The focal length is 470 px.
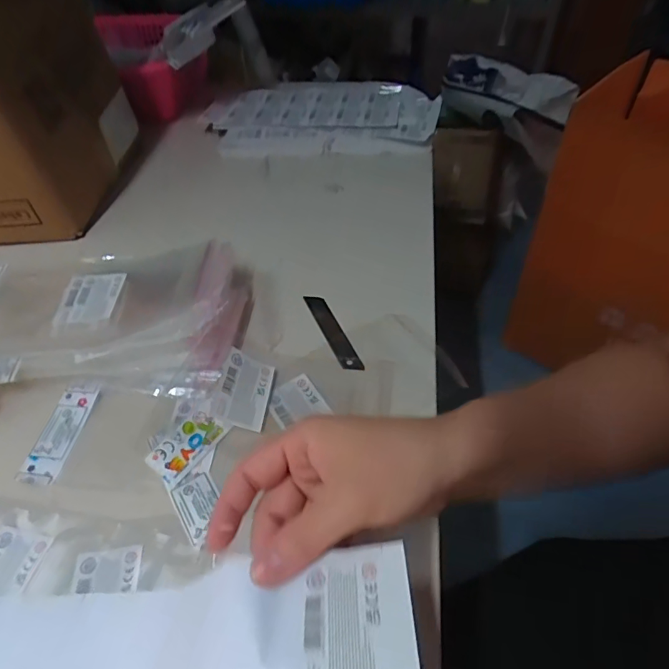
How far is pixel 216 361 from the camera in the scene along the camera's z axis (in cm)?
38.1

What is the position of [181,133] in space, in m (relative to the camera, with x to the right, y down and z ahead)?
(-0.228, -0.298, 0.699)

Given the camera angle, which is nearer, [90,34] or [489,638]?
[489,638]

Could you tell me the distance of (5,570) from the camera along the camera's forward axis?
0.290 metres

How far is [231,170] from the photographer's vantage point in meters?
0.649

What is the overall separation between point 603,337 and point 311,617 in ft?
4.803

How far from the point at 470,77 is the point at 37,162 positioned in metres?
1.495

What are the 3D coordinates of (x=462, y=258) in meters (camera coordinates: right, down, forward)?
(0.344, -0.204, 1.270)

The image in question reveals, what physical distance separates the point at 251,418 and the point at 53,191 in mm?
343

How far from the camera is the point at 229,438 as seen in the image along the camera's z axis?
34.8cm

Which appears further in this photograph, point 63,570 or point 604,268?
point 604,268

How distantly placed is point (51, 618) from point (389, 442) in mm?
221

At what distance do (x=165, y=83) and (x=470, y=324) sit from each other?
3.433 ft

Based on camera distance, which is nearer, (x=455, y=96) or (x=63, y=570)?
(x=63, y=570)

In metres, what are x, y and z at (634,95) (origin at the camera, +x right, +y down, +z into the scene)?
(0.715, -0.570, 1.121)

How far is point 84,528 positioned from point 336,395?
0.194 meters

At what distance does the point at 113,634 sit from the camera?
263mm

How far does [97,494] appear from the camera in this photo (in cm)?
32.8

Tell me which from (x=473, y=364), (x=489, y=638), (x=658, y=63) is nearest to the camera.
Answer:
(x=489, y=638)

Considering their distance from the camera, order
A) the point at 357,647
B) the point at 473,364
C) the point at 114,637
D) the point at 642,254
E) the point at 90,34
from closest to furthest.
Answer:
the point at 357,647
the point at 114,637
the point at 90,34
the point at 642,254
the point at 473,364

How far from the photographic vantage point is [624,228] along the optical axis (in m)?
1.204

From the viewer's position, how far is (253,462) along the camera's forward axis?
0.250 meters

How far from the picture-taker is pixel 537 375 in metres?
1.465
